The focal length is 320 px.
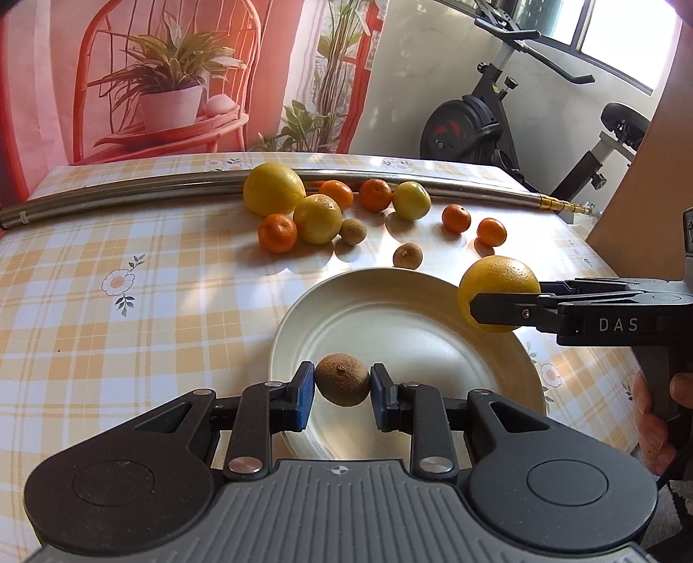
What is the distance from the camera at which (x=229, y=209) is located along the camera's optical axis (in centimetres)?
32.3

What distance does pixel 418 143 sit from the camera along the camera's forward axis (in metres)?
1.538

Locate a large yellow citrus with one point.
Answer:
[273,188]

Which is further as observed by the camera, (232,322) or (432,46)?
(432,46)

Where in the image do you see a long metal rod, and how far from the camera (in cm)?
[129, 192], 28.5 cm

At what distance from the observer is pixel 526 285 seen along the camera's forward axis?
0.610ft

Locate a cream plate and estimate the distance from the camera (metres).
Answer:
[433, 303], 0.263 metres

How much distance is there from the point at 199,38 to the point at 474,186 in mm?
571

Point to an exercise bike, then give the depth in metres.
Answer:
(484,125), 1.061 metres

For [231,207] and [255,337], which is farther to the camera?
[231,207]

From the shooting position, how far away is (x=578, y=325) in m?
0.130

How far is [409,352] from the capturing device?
235 millimetres

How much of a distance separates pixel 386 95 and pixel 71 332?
1.546 meters

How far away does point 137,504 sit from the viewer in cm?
4.2

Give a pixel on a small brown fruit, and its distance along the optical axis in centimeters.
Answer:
(342, 380), 14.1 centimeters

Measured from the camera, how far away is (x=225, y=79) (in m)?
0.550

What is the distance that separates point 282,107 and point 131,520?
2.926ft

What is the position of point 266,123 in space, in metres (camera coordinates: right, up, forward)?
(-0.192, 0.442, 0.744)

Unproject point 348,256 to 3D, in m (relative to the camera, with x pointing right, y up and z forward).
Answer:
(0.008, 0.036, 0.308)

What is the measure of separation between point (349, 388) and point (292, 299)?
128 millimetres

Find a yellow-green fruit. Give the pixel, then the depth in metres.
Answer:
(411,200), 0.351 metres

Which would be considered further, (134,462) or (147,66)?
(147,66)

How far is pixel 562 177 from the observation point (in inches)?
41.63
